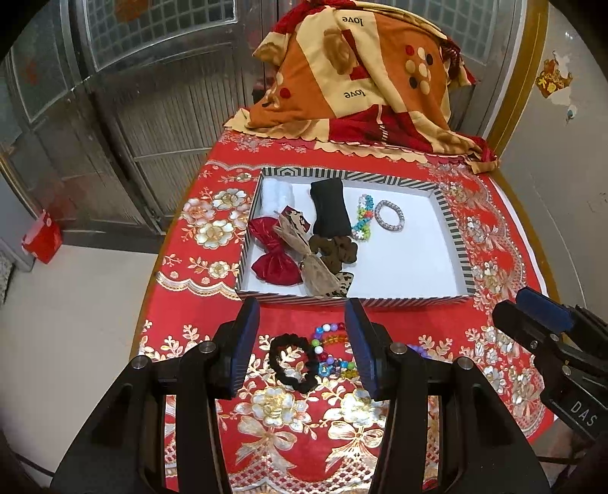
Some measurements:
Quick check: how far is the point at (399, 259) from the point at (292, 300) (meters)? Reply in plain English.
Estimated: 0.175 m.
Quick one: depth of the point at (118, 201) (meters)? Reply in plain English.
The depth is 1.025 m.
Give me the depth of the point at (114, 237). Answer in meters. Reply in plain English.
The camera is 1.309 m from the point at (114, 237).
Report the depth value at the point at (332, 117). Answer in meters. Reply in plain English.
About 0.515 m from the camera.
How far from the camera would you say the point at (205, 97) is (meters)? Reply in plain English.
Estimated at 0.665 m.
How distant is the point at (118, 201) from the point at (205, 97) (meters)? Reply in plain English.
Roughly 0.834 m in a straight line.
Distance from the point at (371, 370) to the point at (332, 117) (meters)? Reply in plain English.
Straight line: 0.579 m.
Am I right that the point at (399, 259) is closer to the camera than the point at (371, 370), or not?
no
